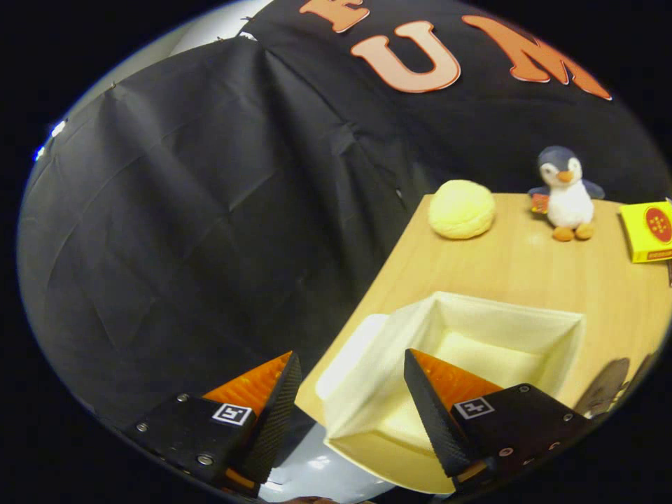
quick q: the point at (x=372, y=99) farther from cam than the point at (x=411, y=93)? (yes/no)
Yes.
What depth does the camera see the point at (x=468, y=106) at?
~45.5 cm.
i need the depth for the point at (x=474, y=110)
~45.7 cm.
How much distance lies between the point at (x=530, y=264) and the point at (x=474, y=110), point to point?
~54.3 cm.
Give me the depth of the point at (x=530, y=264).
~28.1 cm.
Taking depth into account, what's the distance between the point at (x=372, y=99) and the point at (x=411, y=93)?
~16.7 cm.
